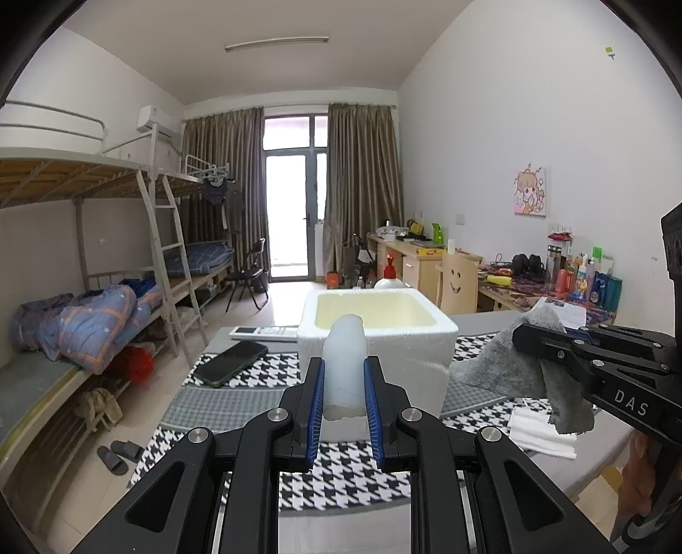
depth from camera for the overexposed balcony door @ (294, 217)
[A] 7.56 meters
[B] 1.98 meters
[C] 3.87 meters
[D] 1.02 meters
C

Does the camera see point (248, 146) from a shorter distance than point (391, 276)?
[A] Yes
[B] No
B

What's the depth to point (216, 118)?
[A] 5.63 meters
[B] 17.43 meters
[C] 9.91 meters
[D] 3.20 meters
D

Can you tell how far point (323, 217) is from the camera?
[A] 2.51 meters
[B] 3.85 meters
B

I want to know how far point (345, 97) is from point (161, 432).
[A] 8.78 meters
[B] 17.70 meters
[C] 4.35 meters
C

